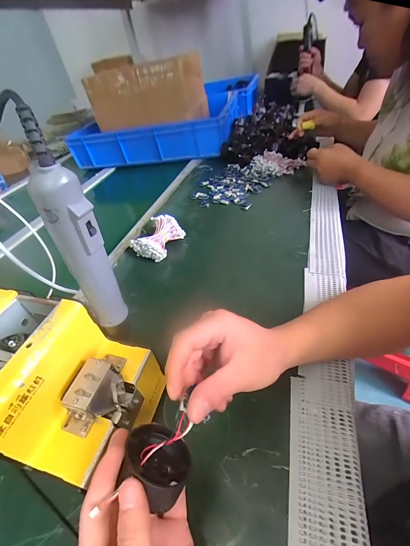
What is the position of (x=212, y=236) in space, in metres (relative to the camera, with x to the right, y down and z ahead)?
(0.015, -0.076, 0.562)

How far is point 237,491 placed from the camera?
243 mm

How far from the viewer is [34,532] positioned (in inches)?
9.67

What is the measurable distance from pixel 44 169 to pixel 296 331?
25.6cm

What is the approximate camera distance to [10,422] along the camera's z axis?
0.20 meters

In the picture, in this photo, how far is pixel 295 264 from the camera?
483 millimetres

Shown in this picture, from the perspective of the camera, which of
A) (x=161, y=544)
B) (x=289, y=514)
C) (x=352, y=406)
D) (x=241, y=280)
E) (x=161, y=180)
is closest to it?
(x=161, y=544)

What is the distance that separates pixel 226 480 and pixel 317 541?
0.271 feet

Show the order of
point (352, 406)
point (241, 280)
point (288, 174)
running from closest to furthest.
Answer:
point (352, 406), point (241, 280), point (288, 174)

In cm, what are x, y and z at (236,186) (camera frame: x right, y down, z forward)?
(8.5, -23.6, 72.6)

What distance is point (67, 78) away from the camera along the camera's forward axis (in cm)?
218.5

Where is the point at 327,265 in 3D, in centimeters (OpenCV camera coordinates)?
(20.7, -1.2, 45.0)

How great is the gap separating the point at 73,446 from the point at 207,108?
1147 millimetres

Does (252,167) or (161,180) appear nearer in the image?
(252,167)

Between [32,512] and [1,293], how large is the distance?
21.7 centimetres

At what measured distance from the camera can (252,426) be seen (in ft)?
0.92

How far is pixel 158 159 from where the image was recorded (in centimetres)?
94.6

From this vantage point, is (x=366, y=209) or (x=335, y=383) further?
(x=366, y=209)

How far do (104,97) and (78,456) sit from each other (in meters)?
1.06

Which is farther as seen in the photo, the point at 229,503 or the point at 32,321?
the point at 32,321

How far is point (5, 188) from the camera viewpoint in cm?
102.1

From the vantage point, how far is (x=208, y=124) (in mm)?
832

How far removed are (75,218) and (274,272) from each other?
0.37m
